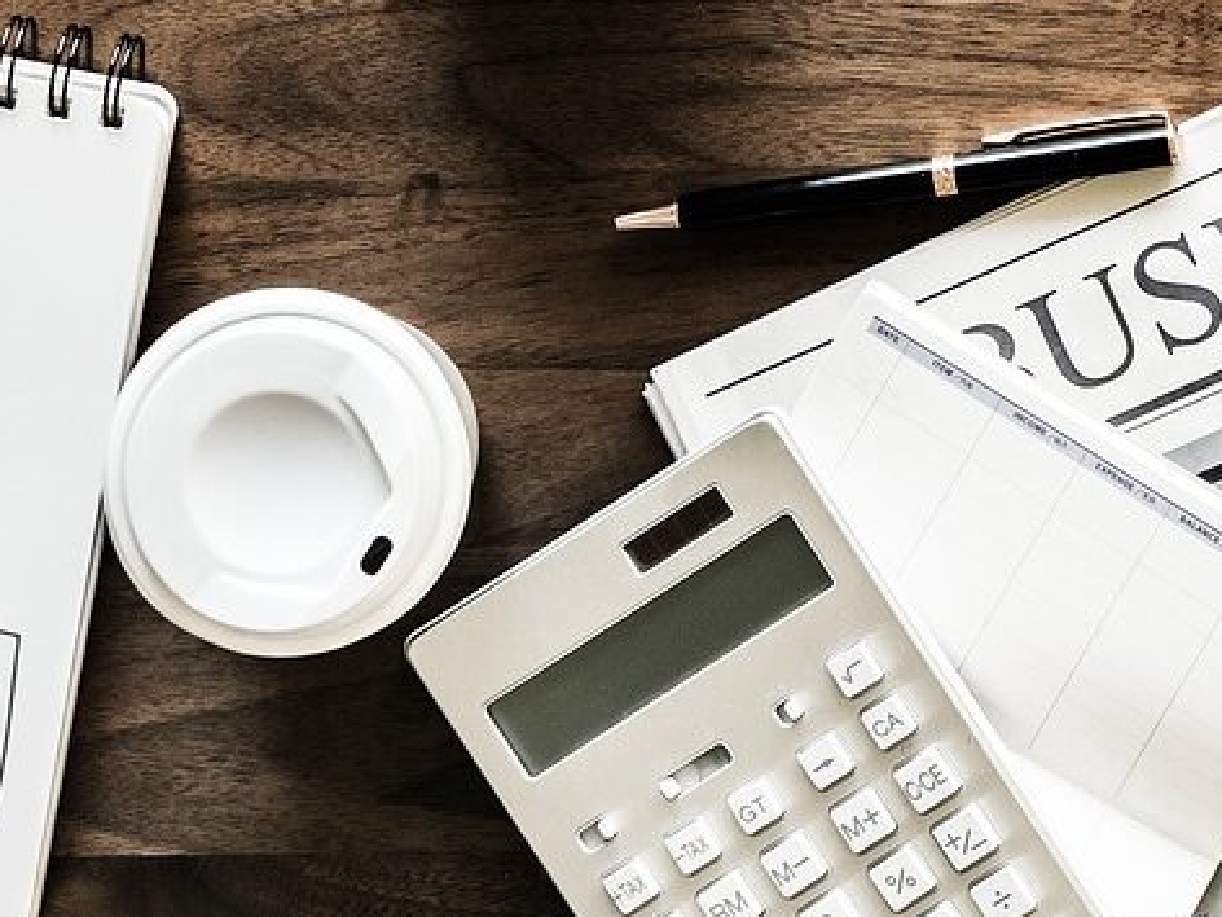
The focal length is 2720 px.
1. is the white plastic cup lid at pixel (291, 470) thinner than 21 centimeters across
Yes.
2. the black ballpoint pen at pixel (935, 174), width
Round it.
1 centimeter.
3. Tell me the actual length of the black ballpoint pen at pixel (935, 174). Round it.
13 centimeters.
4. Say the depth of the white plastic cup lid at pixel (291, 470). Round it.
61 centimeters.
